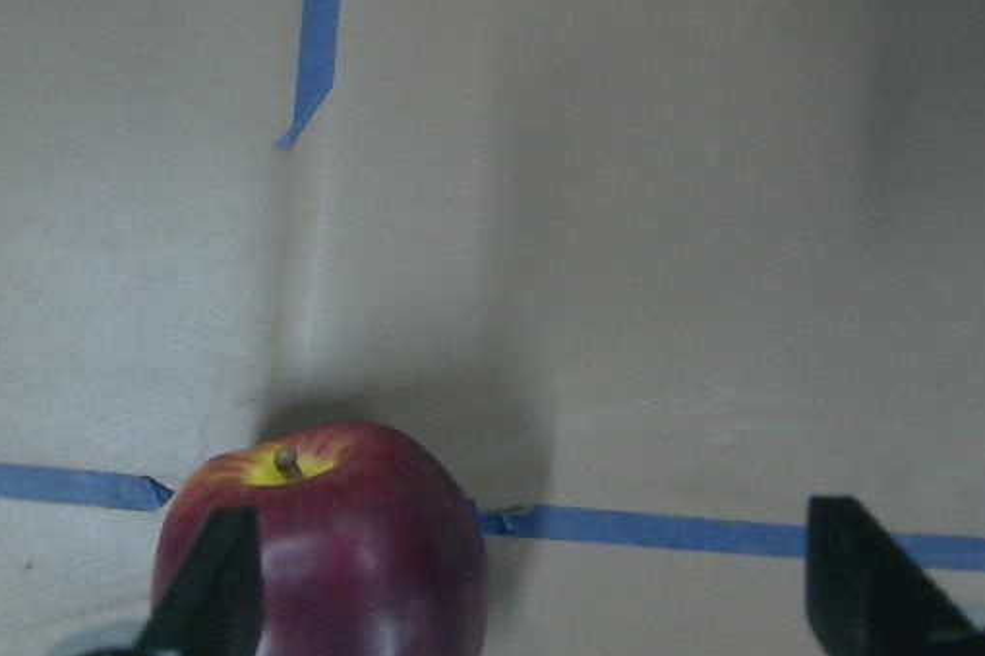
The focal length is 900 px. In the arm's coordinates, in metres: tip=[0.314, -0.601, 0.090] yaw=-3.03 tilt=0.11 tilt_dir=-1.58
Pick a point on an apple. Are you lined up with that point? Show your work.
Apple: at (331, 546)
Going straight down, the gripper lands at: (501, 404)
Error right in the picture ≈ -0.040 m
Error up in the picture ≈ -0.018 m
Picture right, in the arm's axes = (cos(yaw), sin(yaw)) = (cos(-3.03), sin(-3.03)) = (-0.994, -0.111)
Picture up, in the arm's axes = (-sin(yaw), cos(yaw)) = (0.111, -0.994)
Move = error right * picture right + error up * picture up = -0.040 * (-0.994, -0.111) + (-0.018) * (0.111, -0.994) = (0.038, 0.022) m
New position = tip + move = (0.314, -0.601) + (0.038, 0.022) = (0.352, -0.579) m
Distance to move = sqrt(0.038^2 + 0.022^2) = 0.044 m
Lined up (within 0.02 m)? 0.044 >= 0.02, so no
